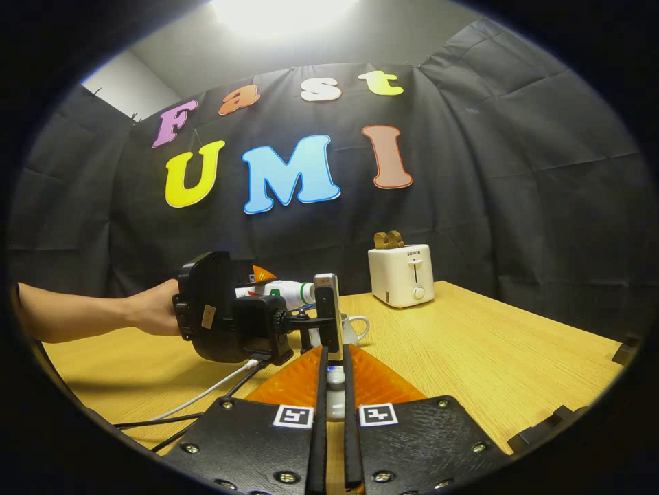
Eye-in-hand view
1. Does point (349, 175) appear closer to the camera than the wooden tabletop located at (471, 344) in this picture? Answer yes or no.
no
